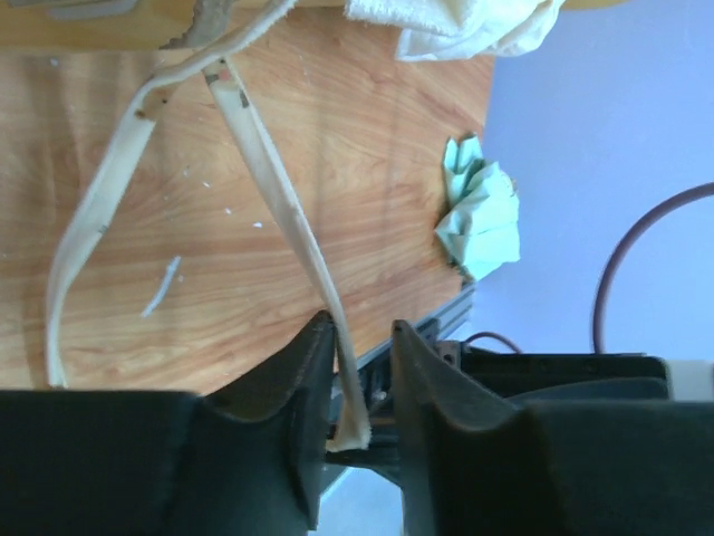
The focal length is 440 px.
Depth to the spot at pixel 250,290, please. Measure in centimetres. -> 27.1 cm
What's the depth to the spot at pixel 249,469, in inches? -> 2.1 in
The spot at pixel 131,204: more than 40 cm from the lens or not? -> No
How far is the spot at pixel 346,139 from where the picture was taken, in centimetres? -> 33.2 cm
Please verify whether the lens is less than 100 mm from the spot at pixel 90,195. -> No
